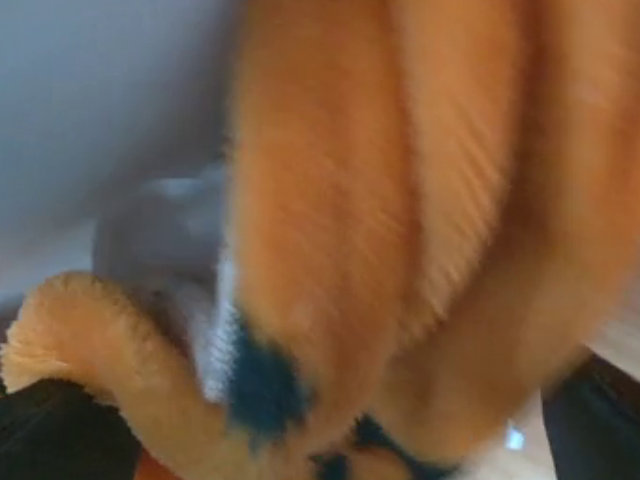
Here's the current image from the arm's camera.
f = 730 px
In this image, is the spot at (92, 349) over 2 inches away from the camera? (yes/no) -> yes
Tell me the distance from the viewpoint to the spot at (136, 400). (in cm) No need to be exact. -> ~11 centimeters
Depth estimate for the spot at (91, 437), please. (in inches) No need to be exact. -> ~5 inches
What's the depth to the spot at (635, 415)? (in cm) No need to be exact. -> ~10 centimeters
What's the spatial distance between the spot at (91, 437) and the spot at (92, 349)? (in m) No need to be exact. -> ~0.02 meters
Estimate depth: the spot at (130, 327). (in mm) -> ~110 millimeters
